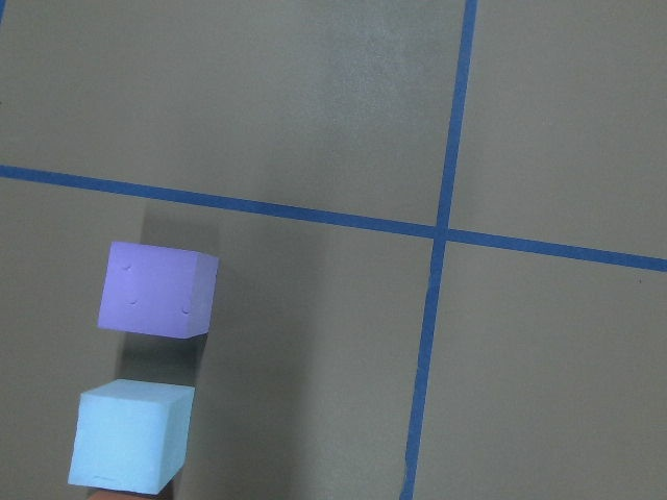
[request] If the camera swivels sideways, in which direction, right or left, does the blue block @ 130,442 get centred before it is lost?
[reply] left
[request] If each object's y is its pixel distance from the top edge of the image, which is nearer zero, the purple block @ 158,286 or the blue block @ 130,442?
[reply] the purple block
